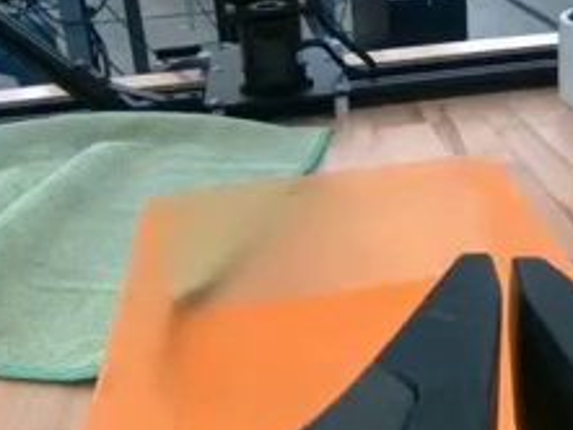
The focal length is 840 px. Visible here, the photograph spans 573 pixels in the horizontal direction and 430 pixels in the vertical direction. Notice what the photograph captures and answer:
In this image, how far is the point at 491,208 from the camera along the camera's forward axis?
17.78 inches

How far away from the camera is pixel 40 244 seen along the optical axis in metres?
0.528

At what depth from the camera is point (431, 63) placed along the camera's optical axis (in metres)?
0.819

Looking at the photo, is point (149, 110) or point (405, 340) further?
point (149, 110)

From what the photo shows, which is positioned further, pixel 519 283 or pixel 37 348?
pixel 37 348

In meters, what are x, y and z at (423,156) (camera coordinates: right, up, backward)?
(0.111, 0.047, -0.660)

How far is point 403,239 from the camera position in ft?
1.544

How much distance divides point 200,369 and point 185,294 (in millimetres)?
65

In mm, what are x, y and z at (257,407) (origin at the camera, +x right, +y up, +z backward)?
(-11, -89, -400)

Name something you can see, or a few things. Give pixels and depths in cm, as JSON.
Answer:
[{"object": "basket", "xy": [294, 309], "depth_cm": 47.6}]

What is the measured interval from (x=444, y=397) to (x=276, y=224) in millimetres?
404

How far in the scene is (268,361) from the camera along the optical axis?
43.2 cm

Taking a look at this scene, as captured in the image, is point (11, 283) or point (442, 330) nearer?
point (442, 330)

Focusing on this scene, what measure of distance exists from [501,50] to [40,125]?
44.6 cm

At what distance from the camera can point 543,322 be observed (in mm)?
82

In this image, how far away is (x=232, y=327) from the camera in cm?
46.8

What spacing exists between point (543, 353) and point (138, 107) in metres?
0.712

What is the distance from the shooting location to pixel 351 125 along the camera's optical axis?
755mm
